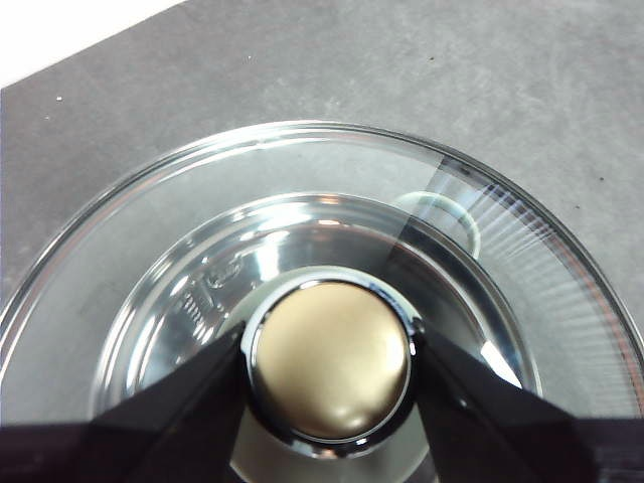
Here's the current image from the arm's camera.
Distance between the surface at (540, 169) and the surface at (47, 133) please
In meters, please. 0.533 meters
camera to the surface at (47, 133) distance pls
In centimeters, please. 49.0 centimeters
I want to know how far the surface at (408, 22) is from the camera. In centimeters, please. 60.9 centimeters
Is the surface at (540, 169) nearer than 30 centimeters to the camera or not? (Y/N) N
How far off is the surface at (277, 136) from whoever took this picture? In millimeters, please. 213 millimeters
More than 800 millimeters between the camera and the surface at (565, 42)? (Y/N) N
